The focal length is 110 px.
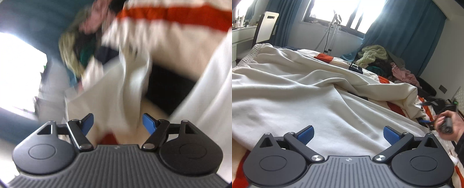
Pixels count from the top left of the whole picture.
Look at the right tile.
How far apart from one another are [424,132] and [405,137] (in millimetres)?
395

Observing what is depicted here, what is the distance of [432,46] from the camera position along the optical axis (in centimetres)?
144.9

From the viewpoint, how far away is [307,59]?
1.030ft

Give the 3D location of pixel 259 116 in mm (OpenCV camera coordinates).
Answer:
(-179, 31, 159)

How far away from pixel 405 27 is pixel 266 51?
192.1cm

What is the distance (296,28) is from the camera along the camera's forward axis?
1.240 meters

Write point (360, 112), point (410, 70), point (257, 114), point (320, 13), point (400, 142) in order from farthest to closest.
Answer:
point (410, 70) → point (320, 13) → point (360, 112) → point (257, 114) → point (400, 142)

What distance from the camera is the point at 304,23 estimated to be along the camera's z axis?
1219mm

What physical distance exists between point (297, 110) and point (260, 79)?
151mm

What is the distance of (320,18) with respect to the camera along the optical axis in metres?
1.301

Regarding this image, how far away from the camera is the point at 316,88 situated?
27.9cm

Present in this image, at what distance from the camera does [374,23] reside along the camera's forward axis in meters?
1.269

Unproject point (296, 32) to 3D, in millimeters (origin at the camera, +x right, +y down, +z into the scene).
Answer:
(-812, -1061, 1272)

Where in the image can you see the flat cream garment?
[304,98]

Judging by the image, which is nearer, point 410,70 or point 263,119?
point 263,119

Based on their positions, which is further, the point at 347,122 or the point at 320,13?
the point at 320,13

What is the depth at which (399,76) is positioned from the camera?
1300 mm

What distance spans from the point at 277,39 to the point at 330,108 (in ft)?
5.609
